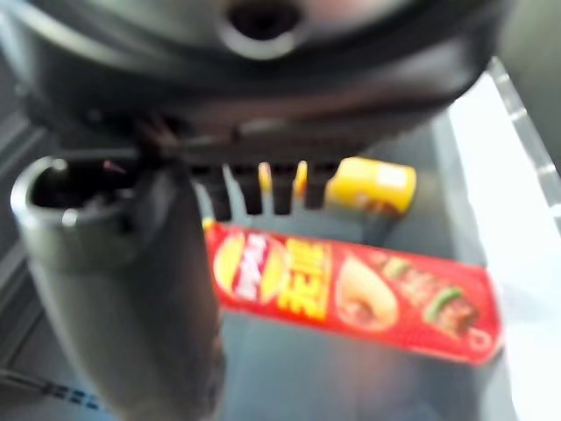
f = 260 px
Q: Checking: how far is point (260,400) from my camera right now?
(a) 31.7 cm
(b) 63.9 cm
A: (a)
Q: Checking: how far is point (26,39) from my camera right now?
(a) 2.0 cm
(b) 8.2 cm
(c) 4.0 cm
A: (c)
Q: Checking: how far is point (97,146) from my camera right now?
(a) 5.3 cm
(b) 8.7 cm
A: (a)
